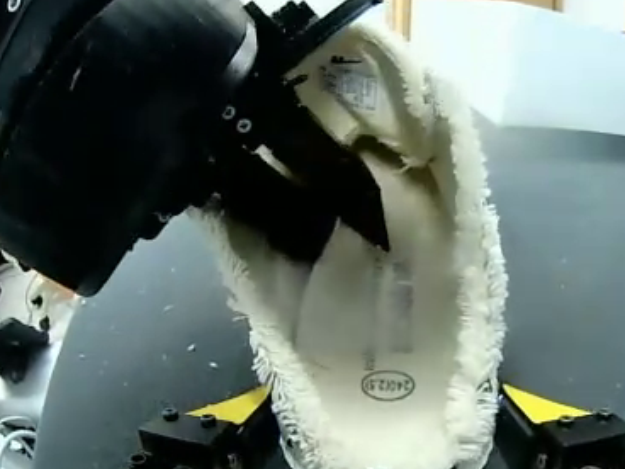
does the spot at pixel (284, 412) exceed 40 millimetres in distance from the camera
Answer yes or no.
yes
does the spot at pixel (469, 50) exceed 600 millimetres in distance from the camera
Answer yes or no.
no
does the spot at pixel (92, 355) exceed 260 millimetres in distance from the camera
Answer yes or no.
no
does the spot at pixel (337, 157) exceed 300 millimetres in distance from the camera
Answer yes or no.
no
